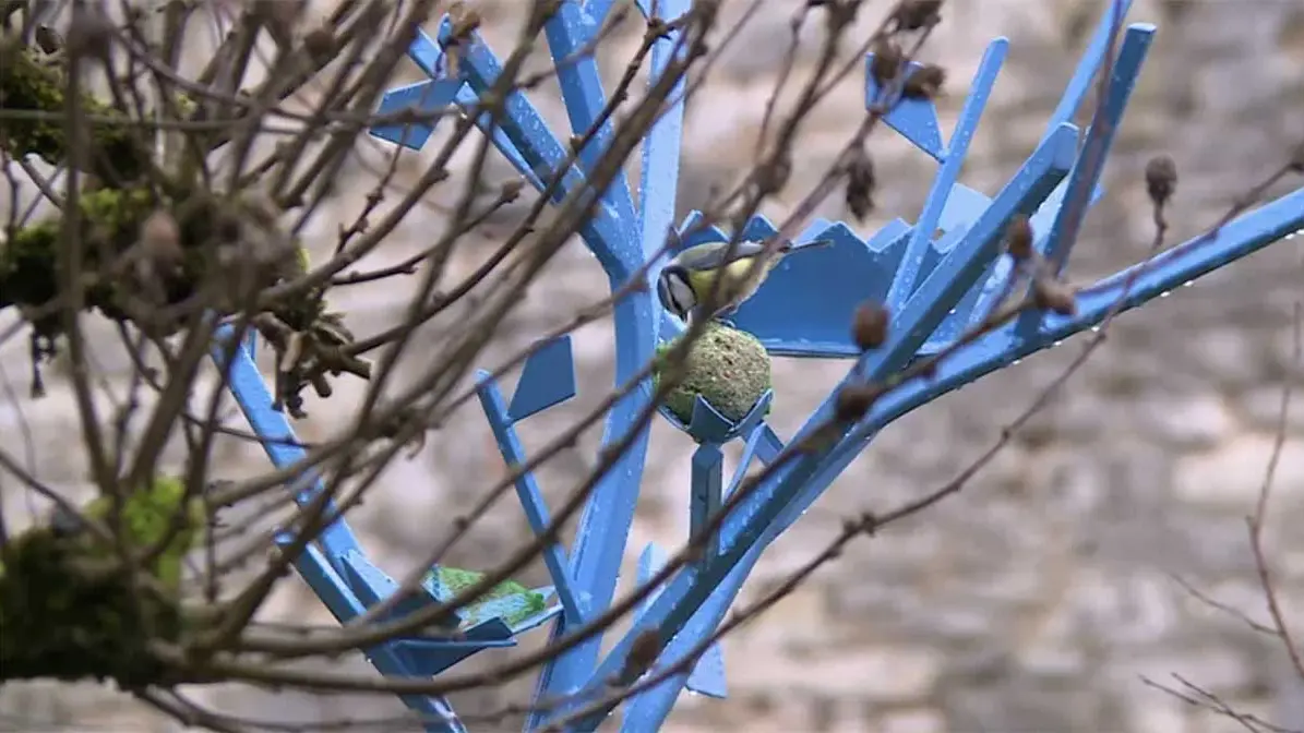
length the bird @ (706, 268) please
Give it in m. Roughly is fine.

About 0.1 m

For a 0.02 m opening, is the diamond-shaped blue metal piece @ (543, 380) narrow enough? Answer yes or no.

No

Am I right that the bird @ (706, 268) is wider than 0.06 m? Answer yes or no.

No

